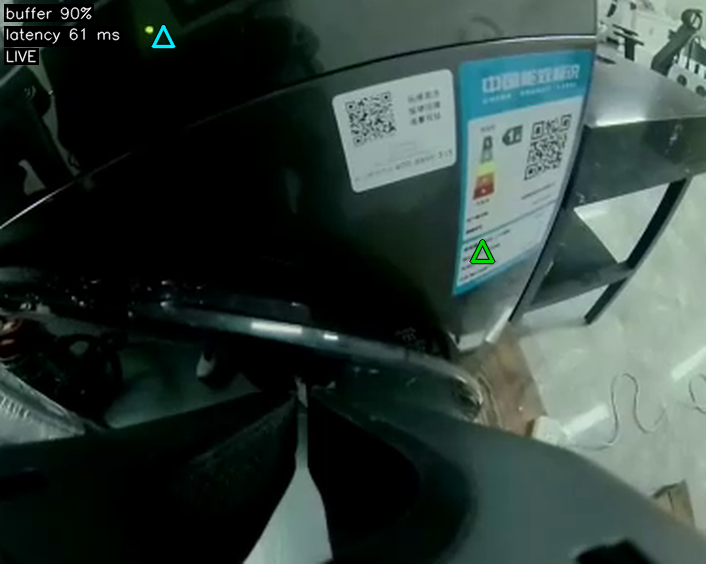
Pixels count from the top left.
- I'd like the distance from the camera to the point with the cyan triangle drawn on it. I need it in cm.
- 4.7 cm
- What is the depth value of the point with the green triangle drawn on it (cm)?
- 13.8 cm
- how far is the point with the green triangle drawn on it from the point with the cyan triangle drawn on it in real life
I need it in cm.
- 15.2 cm
